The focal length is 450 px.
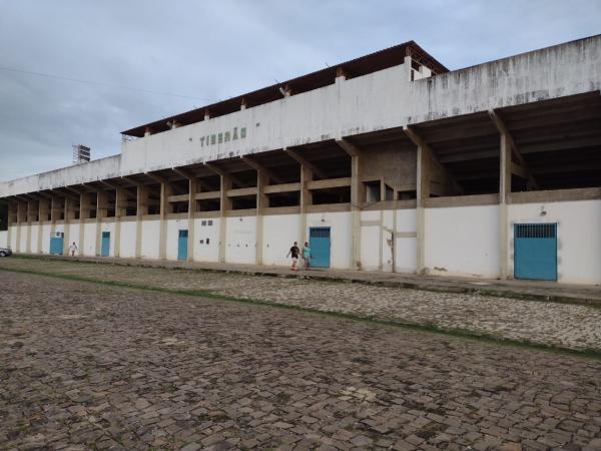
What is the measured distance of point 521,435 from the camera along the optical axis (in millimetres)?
3633

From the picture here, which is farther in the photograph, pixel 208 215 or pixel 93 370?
pixel 208 215

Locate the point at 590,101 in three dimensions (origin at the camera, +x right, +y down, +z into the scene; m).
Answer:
(11.19, -4.77, 17.47)

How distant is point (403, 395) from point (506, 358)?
2507 millimetres

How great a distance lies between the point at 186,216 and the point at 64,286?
1876 centimetres

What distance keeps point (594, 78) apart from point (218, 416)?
18401 mm

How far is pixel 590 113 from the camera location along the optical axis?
18062 millimetres

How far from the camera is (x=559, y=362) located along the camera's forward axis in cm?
611

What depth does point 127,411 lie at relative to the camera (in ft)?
13.1

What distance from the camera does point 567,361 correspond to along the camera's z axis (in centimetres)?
618

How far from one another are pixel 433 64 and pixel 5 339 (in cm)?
2287

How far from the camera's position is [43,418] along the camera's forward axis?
12.5 ft

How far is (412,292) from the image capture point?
596 inches

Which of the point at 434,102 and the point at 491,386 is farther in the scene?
the point at 434,102

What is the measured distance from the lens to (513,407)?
4246 mm

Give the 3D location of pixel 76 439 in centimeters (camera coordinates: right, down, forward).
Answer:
(-170, 162, 343)

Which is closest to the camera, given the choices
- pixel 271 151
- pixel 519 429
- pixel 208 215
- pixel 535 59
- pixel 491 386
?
pixel 519 429

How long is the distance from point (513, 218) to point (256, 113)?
618 inches

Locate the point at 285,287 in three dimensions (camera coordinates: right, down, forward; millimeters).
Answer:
(-522, 2215, 16281)

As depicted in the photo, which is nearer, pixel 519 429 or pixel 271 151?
pixel 519 429

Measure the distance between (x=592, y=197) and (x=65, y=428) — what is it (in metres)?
19.1

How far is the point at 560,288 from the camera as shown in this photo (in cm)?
1588

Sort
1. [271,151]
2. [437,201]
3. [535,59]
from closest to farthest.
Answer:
[535,59], [437,201], [271,151]
